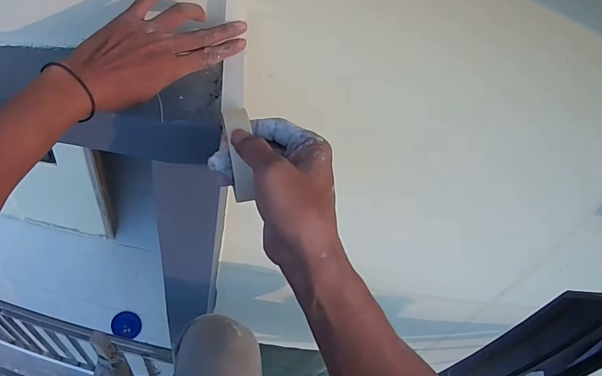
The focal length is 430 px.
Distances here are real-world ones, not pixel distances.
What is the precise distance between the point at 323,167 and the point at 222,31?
0.643ft

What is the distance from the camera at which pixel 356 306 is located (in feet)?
1.037

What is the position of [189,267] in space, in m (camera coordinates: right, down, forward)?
(-0.210, 0.153, 0.781)

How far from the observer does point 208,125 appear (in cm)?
41.4

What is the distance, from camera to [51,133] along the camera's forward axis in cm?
30.1

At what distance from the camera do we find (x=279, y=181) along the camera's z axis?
0.997 feet

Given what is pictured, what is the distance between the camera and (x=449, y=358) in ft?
4.353

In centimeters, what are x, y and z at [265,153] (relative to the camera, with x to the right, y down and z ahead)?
(-2.6, -2.6, 31.8)

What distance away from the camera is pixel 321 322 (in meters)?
0.330

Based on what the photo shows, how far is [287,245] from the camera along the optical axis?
31.6 centimetres

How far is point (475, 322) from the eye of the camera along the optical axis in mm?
1064

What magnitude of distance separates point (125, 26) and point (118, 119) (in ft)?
0.348

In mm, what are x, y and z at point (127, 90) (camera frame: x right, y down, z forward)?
(-156, -91, 358)

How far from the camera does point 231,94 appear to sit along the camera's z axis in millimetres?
420
